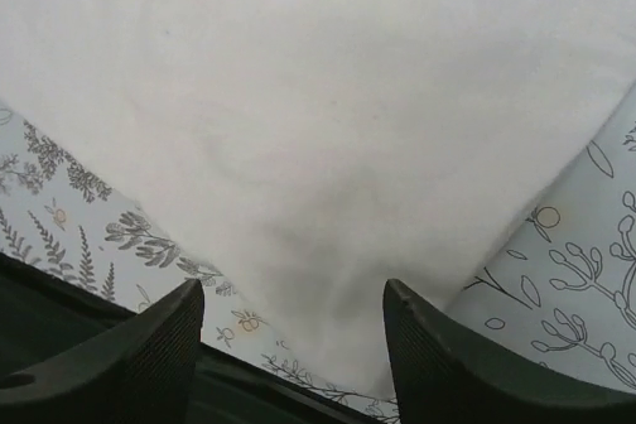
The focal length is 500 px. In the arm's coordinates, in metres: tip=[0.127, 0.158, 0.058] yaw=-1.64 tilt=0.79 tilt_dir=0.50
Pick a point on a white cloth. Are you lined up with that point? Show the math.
White cloth: at (337, 101)
Going straight down, the gripper lands at: (357, 249)
Error right in the image: about -0.008 m
Error up in the image: about 0.056 m
Image right, in the arm's axes = (cos(yaw), sin(yaw)) = (cos(-1.64), sin(-1.64)) = (-0.069, -0.998)
Image up, in the arm's axes = (-sin(yaw), cos(yaw)) = (0.998, -0.069)
Move = error right * image right + error up * image up = -0.008 * (-0.069, -0.998) + 0.056 * (0.998, -0.069) = (0.056, 0.004) m
New position = tip + move = (0.127, 0.158) + (0.056, 0.004) = (0.183, 0.162) m
Length of the move = sqrt(0.056^2 + 0.004^2) = 0.056 m
Lined up (within 0.02 m)? 0.056 >= 0.02, so no
